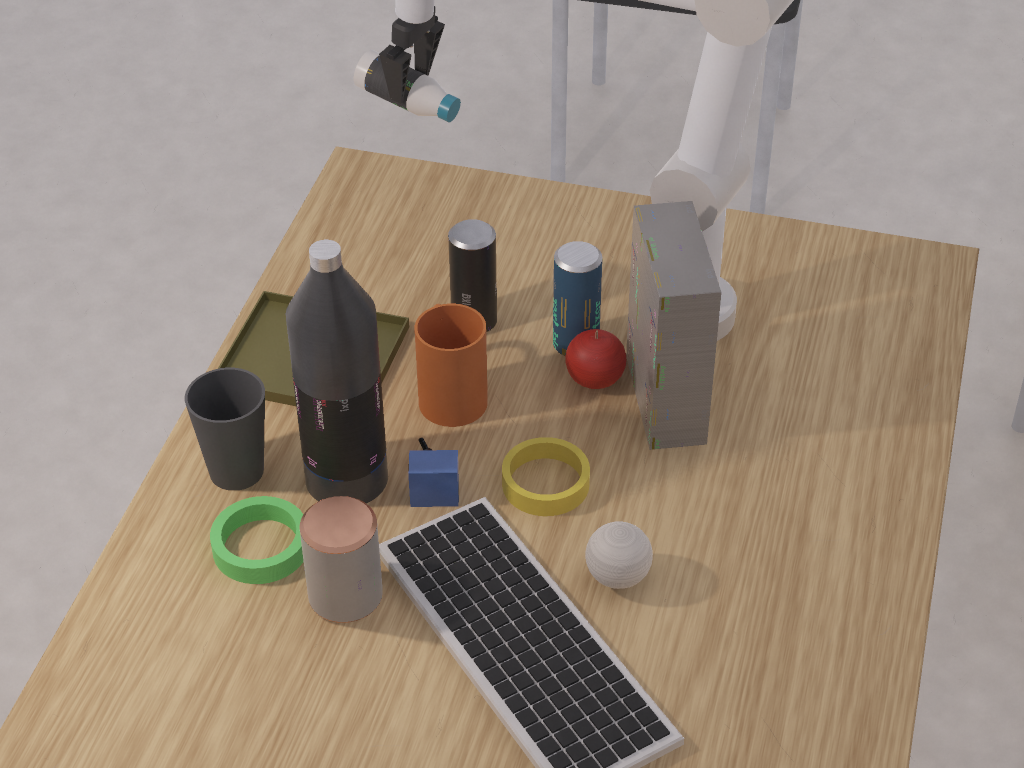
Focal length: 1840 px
Question: The can at (474, 268) is how far from the camera? Give it in metres. Roughly is fine.
Answer: 2.0 metres

Question: The spot at pixel (818, 743) is how far from the camera? Give it in metres. Roughly is fine.
Answer: 1.7 metres

Question: The spot at pixel (381, 324) is how far from the camera? Give it in metres. Roughly is fine.
Answer: 2.1 metres

Question: The cup at (233, 438) is how far from the camera? Give it in metres. Roughly is fine.
Answer: 1.9 metres

Question: The spot at pixel (947, 543) is how far from the camera? Give it in metres. Roughly is fine.
Answer: 2.8 metres

